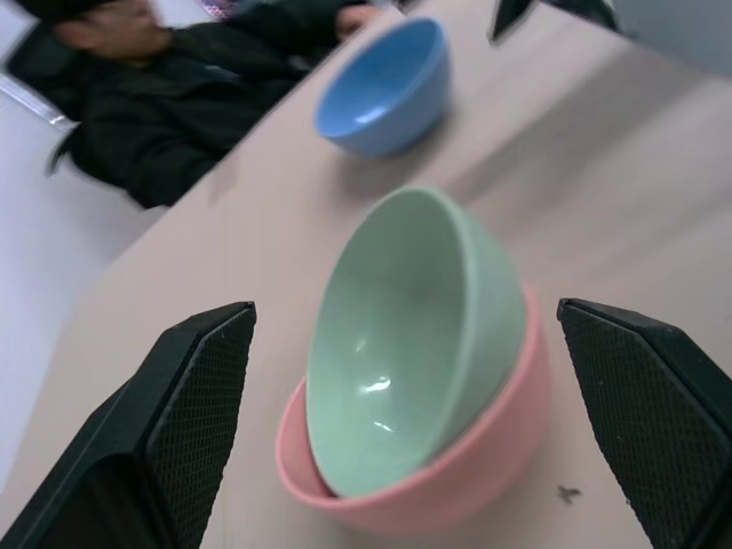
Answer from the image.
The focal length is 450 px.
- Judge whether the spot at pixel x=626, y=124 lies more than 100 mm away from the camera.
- yes
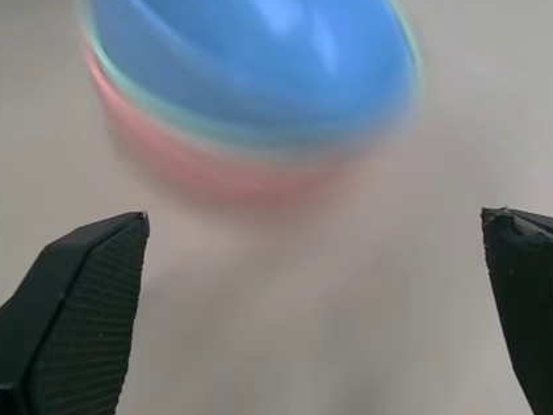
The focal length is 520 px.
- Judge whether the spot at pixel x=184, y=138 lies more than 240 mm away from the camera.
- no
